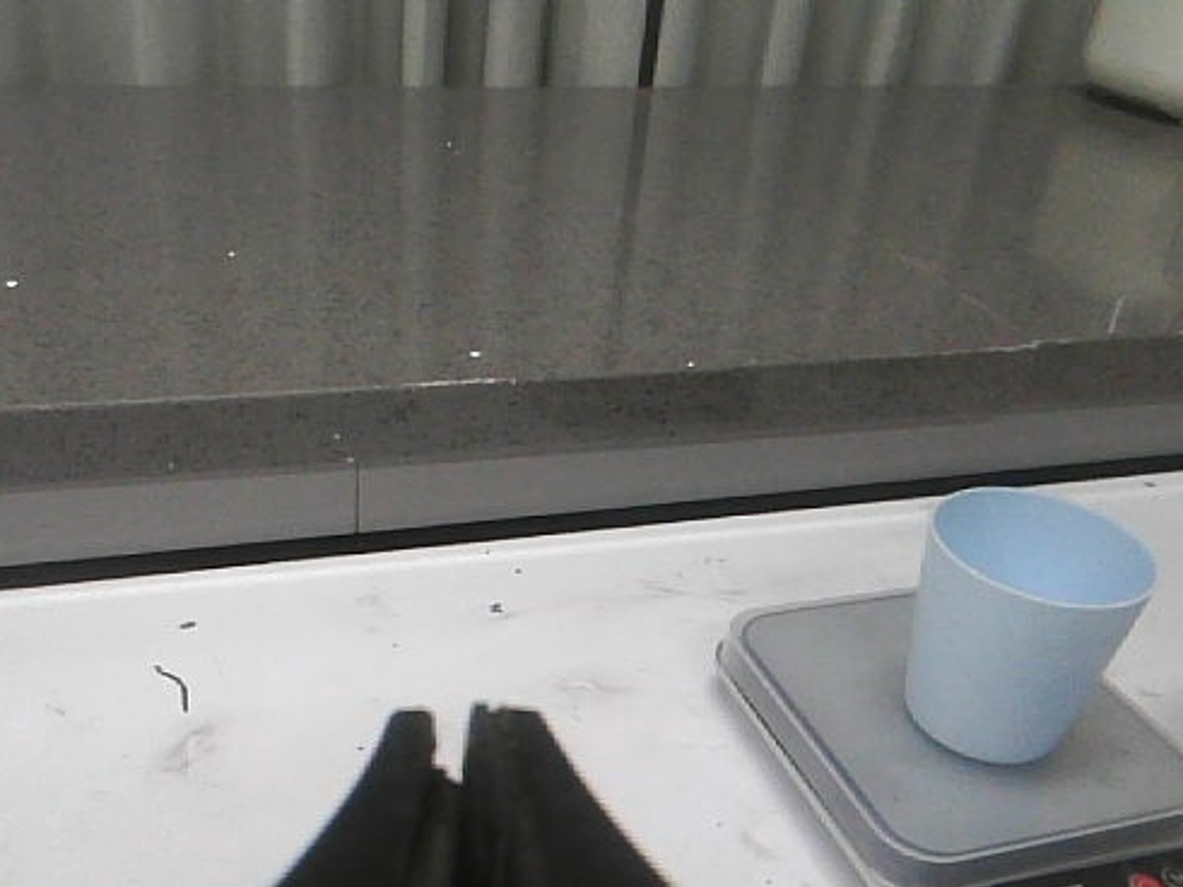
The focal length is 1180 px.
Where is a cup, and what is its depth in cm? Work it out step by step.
Location: (1003, 680)
Endpoints: (990, 760), (1055, 500)
Size in pixels = √((1055 − 990)² + (760 − 500)²) = 268 px
Actual size ≈ 9.9 cm
Distance from the camera = focal length × actual size / size in pixels = 1180 × 9.9 / 268 = 43.6 cm
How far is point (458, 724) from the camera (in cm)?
50.4
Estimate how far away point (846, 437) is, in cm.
65.5
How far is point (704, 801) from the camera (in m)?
0.471
